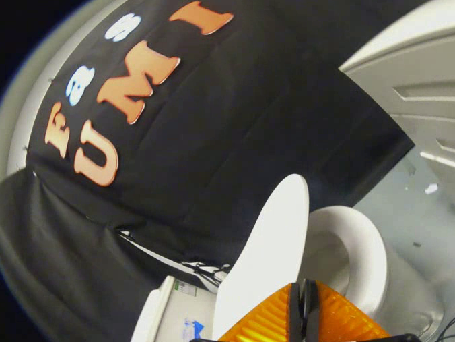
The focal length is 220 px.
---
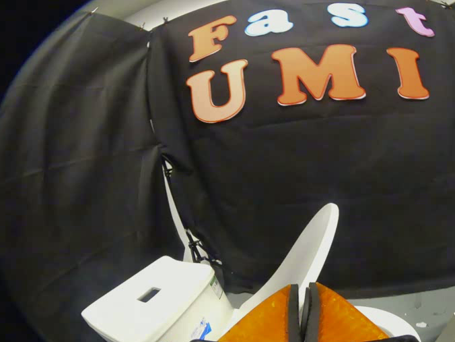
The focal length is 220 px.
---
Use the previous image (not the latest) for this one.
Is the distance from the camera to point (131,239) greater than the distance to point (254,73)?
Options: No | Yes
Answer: Yes
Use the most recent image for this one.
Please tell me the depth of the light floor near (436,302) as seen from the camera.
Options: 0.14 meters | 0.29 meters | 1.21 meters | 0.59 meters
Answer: 0.59 meters
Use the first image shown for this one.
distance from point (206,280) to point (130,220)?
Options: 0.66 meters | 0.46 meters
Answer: 0.66 meters
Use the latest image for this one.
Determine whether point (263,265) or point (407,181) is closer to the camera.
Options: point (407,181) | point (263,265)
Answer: point (407,181)
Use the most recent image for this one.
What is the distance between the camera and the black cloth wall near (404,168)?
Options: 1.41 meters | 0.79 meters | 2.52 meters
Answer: 0.79 meters
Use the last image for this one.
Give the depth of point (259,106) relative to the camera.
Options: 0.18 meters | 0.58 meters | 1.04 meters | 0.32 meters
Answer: 1.04 meters
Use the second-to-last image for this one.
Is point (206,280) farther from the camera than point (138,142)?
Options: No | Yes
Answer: Yes
